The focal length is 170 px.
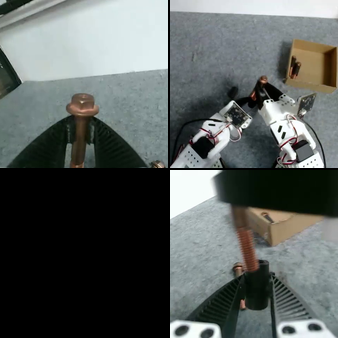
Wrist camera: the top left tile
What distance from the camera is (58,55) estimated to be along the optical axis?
0.609 metres

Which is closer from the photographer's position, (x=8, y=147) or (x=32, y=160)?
(x=32, y=160)

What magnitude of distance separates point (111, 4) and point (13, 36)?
1.308ft

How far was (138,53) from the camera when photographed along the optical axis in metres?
0.467

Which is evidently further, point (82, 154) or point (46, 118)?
point (46, 118)

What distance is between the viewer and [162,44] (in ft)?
1.397

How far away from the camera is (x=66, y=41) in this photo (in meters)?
0.560

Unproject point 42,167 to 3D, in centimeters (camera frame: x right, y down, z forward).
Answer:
(-1.9, 3.7, 7.9)

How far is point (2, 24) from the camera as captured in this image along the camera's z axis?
623 mm

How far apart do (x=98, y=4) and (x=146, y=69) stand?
0.217 m

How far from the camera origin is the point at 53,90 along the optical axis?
1.997 ft

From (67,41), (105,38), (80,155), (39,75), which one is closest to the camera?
(80,155)

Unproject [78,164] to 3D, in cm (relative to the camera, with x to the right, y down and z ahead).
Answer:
(-0.4, 5.4, 11.6)

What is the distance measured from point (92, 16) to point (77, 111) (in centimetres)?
42.0

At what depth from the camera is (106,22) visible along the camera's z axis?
462mm

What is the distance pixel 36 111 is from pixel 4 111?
0.157 meters

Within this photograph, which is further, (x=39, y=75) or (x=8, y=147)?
(x=39, y=75)

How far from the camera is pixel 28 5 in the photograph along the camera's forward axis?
1.706ft

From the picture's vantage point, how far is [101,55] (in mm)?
527

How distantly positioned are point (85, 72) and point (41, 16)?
224mm

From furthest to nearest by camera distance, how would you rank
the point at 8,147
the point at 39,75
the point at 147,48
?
the point at 39,75 > the point at 147,48 > the point at 8,147

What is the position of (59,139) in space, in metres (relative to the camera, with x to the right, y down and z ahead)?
(-0.013, 0.031, 0.095)

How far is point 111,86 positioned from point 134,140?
0.213 metres
